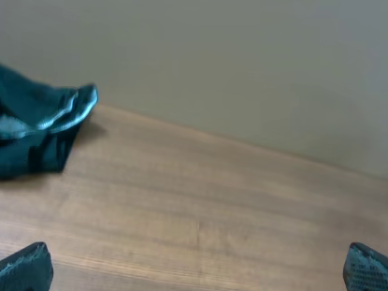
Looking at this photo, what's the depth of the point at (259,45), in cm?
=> Approximately 55.5 cm.
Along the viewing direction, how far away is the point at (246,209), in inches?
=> Roughly 17.3 in from the viewpoint.
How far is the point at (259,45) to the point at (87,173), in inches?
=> Around 14.7 in.
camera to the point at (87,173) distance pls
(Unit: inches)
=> The camera is 16.0 in from the point at (87,173).
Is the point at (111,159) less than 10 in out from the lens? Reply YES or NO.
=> NO
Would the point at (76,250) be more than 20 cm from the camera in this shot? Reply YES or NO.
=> YES
